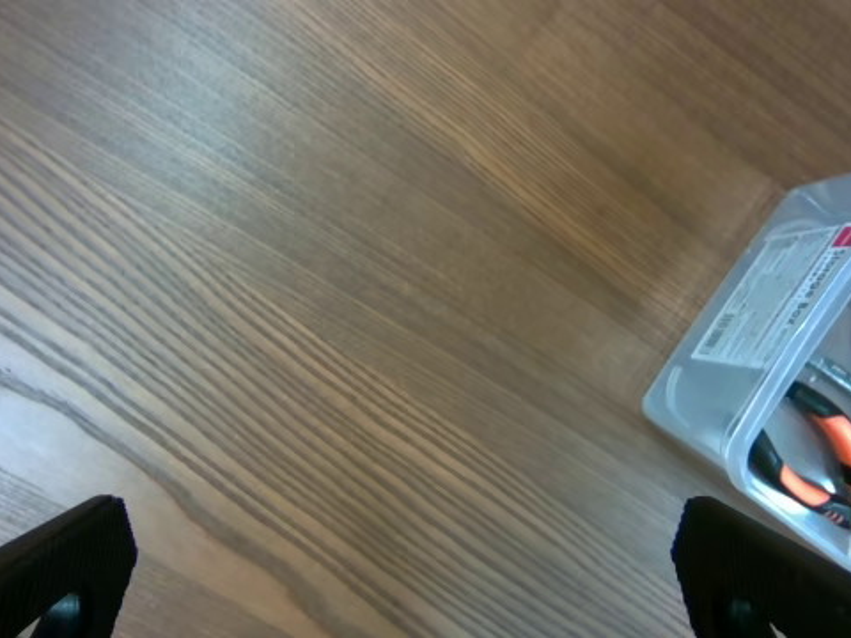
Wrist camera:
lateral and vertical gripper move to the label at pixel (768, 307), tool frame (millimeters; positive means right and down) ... (169, 39)
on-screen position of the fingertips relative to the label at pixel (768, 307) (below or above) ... below
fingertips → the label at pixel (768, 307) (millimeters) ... 244
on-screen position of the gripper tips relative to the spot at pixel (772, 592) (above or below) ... above
